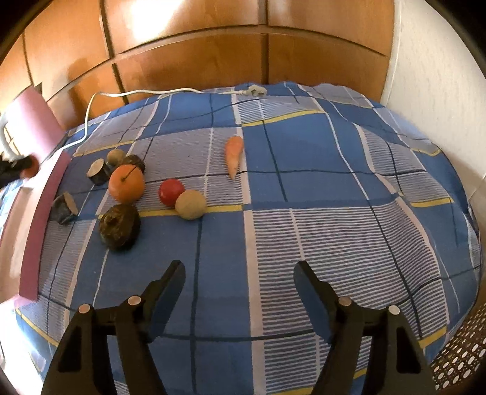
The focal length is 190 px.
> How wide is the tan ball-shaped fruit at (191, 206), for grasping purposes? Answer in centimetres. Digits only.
2.7
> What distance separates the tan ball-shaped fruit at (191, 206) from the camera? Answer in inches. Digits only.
5.9
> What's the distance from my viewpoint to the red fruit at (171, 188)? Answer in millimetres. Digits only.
160
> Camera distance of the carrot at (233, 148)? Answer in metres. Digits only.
0.201
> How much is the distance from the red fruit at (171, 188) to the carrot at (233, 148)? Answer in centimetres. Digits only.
8.5
